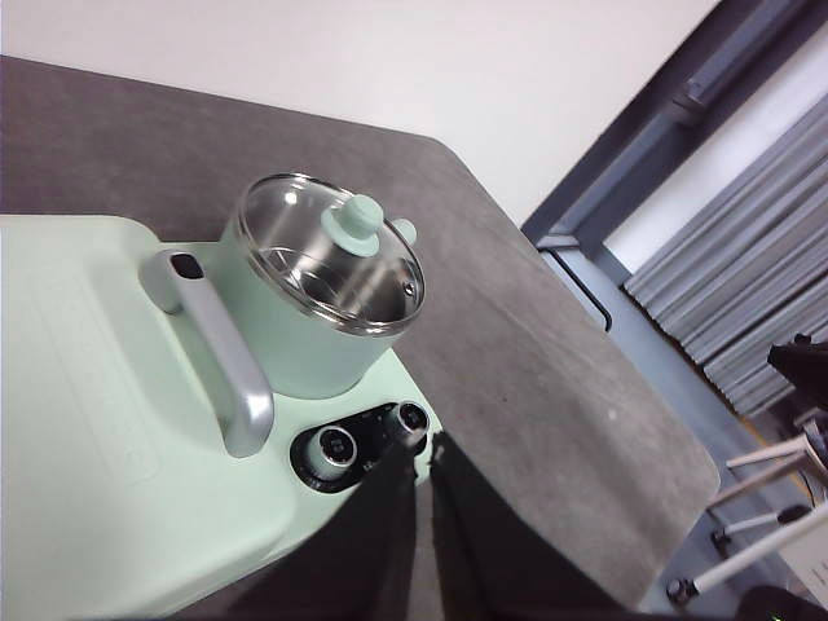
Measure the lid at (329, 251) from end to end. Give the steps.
Real size ≈ 15.2 cm
Edge pixels: (239, 206), (422, 298)
Size in the image = √((422 − 239)² + (298 − 206)²) = 205 px
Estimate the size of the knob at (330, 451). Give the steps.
Real size ≈ 3.7 cm
Edge pixels: (311, 471), (349, 433)
Size in the image = √((349 − 311)² + (471 − 433)²) = 54 px
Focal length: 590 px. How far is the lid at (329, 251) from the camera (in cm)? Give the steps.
Depth = focal length × real size ÷ size in the image = 590 × 15.2 ÷ 205 = 43.7 cm
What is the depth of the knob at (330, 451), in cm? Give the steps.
Depth = focal length × real size ÷ size in the image = 590 × 3.7 ÷ 54 = 40.4 cm
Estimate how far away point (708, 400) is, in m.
3.028
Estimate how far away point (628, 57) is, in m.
1.305
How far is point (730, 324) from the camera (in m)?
3.086
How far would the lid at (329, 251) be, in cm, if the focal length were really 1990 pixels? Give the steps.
Depth = focal length × real size ÷ size in the image = 1990 × 15.2 ÷ 205 = 147.6 cm
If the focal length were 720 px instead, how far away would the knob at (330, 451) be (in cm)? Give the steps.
Depth = focal length × real size ÷ size in the image = 720 × 3.7 ÷ 54 = 49.3 cm
